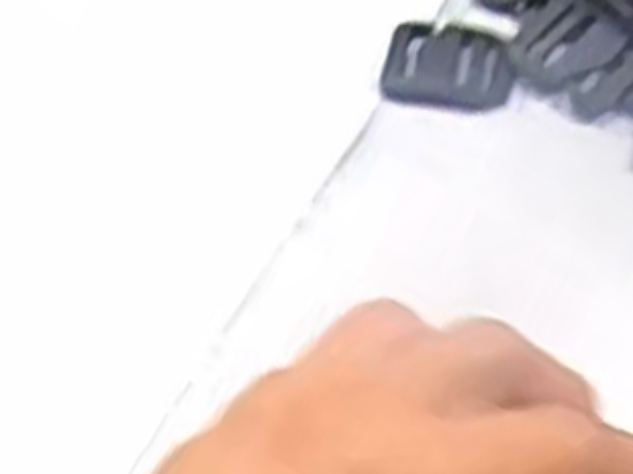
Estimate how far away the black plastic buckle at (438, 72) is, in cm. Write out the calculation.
Edge pixels: (384, 60), (515, 74)
True span ≈ 3.6 cm
Span in the image = √((515 − 384)² + (74 − 60)²) = 132 px
Focal length ≈ 1500 px
Depth = focal length × true span ÷ span in the image = 1500 × 3.6 ÷ 132 = 40.9 cm
